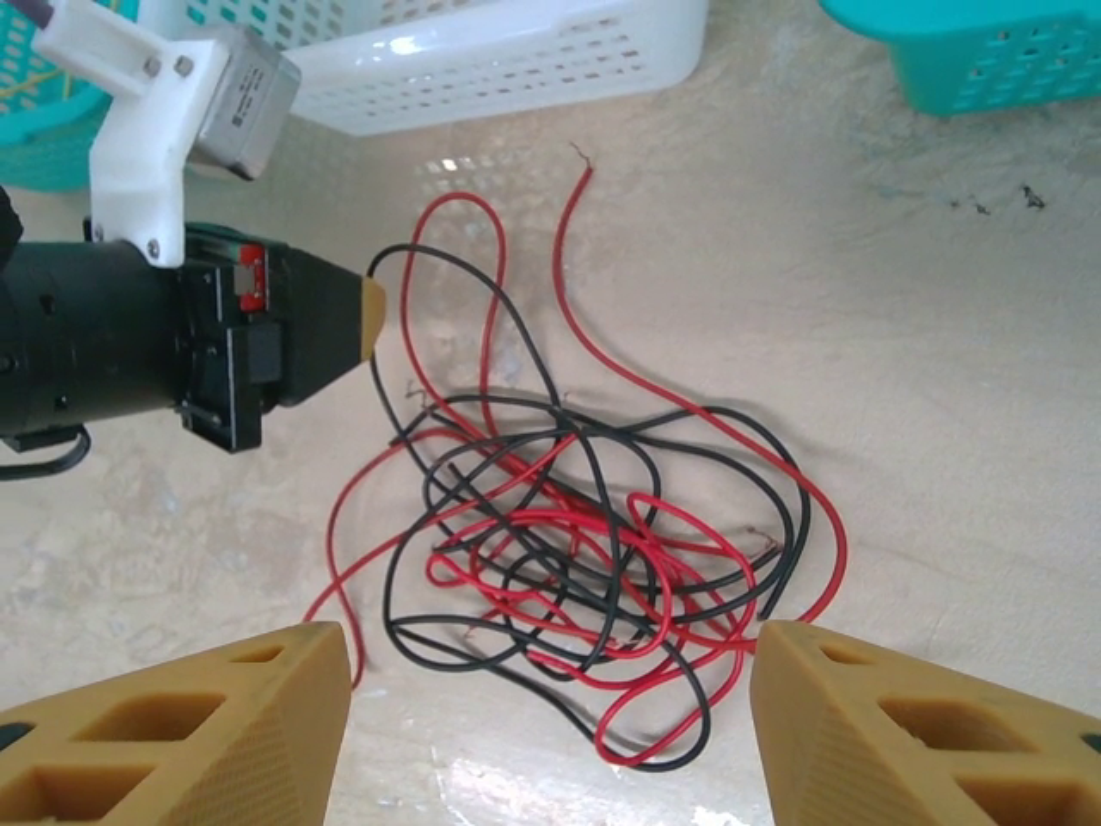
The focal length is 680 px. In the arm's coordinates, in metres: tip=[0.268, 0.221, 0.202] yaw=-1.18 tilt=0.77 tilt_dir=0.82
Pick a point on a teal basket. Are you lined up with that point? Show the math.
Teal basket: pixel (969, 55)
Where the gripper would land if it went straight down: (729, 593)
Gap right in the image ≈ 0.088 m
Gap up in the image ≈ 0.162 m
Image right, in the arm's axes = (cos(yaw), sin(yaw)) = (cos(-1.18), sin(-1.18)) = (0.381, -0.925)
Image up, in the arm's axes = (-sin(yaw), cos(yaw)) = (0.925, 0.381)
Move = gap right × image right + gap up × image up = 0.088 × (0.381, -0.925) + 0.162 × (0.925, 0.381) = (0.183, -0.020) m
Goal = tip + move = (0.268, 0.221) + (0.183, -0.020) = (0.451, 0.201) m
Distance to move = √(0.183² + (-0.020)²) = 0.184 m
Lined up (within 0.02 m)? 0.184 ≥ 0.02, so no
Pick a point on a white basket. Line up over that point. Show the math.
White basket: pixel (387, 64)
Where the gripper would land if it went straight down: (729, 593)
Gap right in the image ≈ -0.097 m
Gap up in the image ≈ 0.186 m
Image right, in the arm's axes = (cos(yaw), sin(yaw)) = (cos(-1.18), sin(-1.18)) = (0.381, -0.925)
Image up, in the arm's axes = (-sin(yaw), cos(yaw)) = (0.925, 0.381)
Move = gap right × image right + gap up × image up = -0.097 × (0.381, -0.925) + 0.186 × (0.925, 0.381) = (0.135, 0.161) m
Goal = tip + move = (0.268, 0.221) + (0.135, 0.161) = (0.403, 0.382) m
Distance to move = √(0.135² + 0.161²) = 0.210 m
Already lined up (within 0.02 m)? 0.210 ≥ 0.02, so no
